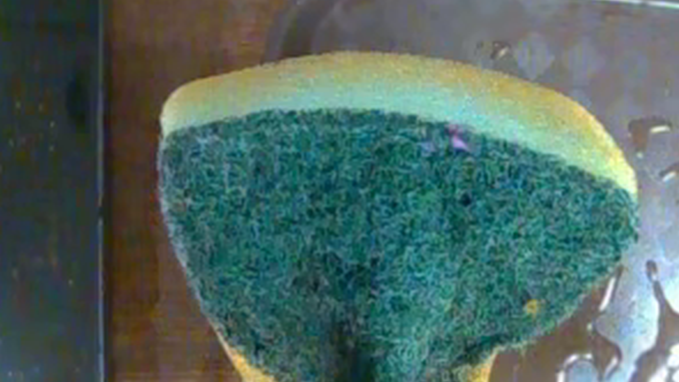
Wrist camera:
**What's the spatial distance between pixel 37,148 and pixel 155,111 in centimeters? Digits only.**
4.0

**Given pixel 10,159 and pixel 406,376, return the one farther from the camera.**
pixel 10,159

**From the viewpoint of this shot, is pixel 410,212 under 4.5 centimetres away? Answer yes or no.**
No.

